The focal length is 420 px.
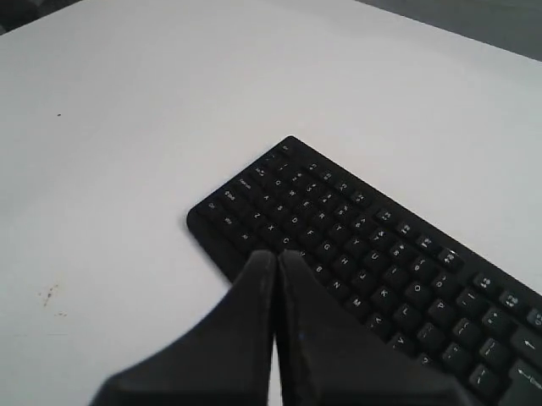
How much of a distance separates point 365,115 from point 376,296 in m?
0.232

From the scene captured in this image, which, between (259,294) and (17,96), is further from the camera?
(17,96)

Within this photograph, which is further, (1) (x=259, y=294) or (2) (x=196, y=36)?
(2) (x=196, y=36)

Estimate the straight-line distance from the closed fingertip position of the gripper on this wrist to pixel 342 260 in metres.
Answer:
0.217

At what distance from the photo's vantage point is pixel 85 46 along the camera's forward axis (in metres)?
0.628

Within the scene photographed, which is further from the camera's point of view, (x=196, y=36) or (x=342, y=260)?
(x=196, y=36)

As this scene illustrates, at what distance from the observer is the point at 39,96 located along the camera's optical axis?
0.552 meters

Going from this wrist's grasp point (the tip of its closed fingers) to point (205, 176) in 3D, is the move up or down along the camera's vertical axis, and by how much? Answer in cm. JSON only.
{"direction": "up", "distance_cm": 4.3}

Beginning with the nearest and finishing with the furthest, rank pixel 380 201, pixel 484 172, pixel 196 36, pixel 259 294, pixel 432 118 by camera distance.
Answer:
pixel 259 294 → pixel 380 201 → pixel 484 172 → pixel 432 118 → pixel 196 36

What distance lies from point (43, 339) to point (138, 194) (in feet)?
0.489

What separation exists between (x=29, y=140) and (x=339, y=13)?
0.455 meters

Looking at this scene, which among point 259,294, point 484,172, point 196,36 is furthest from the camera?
point 196,36

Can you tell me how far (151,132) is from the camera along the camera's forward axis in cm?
48.0

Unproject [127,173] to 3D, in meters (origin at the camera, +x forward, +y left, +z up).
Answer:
(0.438, 0.150, 0.012)

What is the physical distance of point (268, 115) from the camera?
486mm

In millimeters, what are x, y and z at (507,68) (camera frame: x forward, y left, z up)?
(496, -279, 138)

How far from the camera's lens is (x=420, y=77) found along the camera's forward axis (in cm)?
50.4

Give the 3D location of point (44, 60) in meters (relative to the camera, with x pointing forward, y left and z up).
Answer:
(0.612, 0.328, 0.181)

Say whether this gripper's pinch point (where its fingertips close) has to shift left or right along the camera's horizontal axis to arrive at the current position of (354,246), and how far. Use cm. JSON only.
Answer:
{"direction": "right", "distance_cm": 6.6}

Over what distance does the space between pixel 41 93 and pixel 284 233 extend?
406 mm

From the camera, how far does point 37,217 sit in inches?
16.21

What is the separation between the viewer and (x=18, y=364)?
0.314 meters

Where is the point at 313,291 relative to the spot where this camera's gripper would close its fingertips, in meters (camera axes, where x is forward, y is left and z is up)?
(-0.030, -0.008, 0.011)

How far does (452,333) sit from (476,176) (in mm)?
172

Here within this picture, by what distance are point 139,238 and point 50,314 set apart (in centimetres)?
9.0

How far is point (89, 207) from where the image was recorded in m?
0.412

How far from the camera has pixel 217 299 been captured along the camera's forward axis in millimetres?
332
